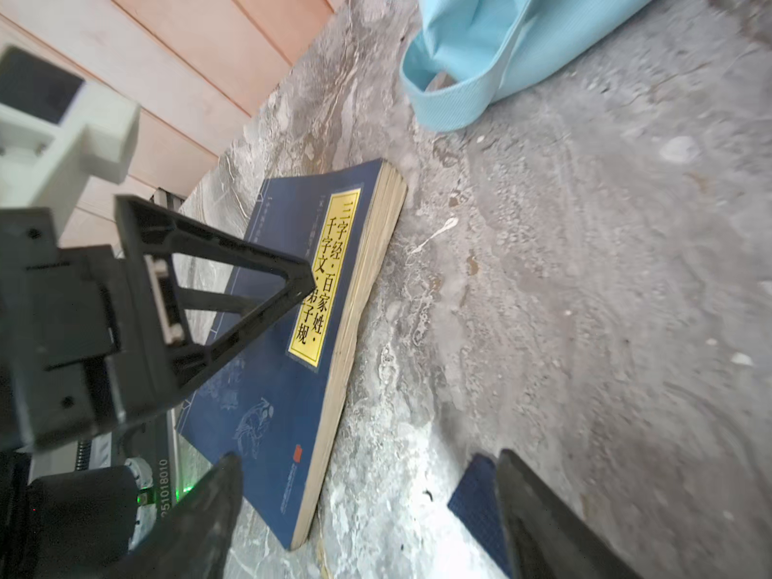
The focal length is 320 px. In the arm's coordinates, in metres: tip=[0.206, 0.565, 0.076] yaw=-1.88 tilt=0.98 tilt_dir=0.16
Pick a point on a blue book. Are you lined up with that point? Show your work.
Blue book: at (268, 406)
Where the gripper would land if it went straight down: (438, 450)
Gap right in the picture ≈ -0.098 m
Gap up in the picture ≈ 0.018 m
Picture right, in the arm's axes = (cos(yaw), sin(yaw)) = (cos(-1.88), sin(-1.88)) = (-0.304, -0.953)
Picture up, in the arm's axes = (-sin(yaw), cos(yaw)) = (0.953, -0.304)
Move = gap right · picture right + gap up · picture up = -0.098 · (-0.304, -0.953) + 0.018 · (0.953, -0.304) = (0.047, 0.088) m
Goal = tip + move = (0.206, 0.565) + (0.047, 0.088) = (0.253, 0.653) m
Distance to move = √(0.047² + 0.088²) = 0.100 m
Lined up (within 0.02 m)? 0.100 ≥ 0.02, so no
